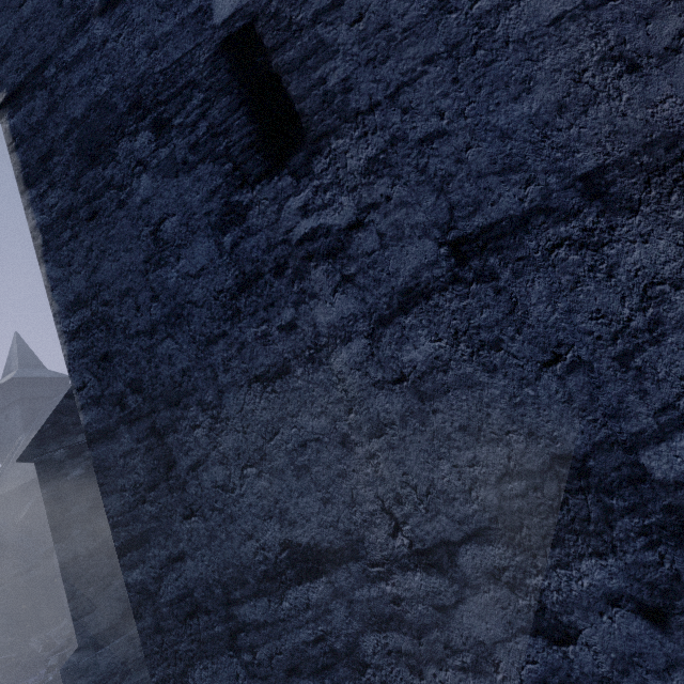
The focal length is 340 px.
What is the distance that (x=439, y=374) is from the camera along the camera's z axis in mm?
1402

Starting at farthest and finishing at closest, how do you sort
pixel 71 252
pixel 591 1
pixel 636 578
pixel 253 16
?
pixel 71 252
pixel 253 16
pixel 591 1
pixel 636 578

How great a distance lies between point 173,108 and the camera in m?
1.91

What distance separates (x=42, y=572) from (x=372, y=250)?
20.6m

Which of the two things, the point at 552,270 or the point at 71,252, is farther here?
the point at 71,252

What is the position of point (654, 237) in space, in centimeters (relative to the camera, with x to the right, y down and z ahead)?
(112, -37, 122)

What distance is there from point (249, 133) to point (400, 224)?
954mm

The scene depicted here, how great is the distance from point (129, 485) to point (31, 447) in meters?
4.11

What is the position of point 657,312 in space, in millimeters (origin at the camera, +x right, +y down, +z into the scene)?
(1113, -104, 1205)

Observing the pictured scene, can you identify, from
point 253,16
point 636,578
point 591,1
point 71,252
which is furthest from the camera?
point 71,252

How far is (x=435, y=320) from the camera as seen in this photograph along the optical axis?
1422 mm

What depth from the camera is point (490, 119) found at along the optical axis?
1415 mm

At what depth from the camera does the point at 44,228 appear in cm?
215

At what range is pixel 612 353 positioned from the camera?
1234 mm

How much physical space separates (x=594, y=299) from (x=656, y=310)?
0.19 m

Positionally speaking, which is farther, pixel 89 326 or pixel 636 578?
pixel 89 326

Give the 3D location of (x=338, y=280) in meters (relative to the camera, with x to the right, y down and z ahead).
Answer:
(-0.02, -0.28, 1.56)

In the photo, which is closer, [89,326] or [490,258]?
[490,258]

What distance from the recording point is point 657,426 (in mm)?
1183

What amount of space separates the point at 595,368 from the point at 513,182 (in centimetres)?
78

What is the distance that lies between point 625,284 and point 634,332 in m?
0.18

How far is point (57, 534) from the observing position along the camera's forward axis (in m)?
4.38

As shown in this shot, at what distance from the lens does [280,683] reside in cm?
150
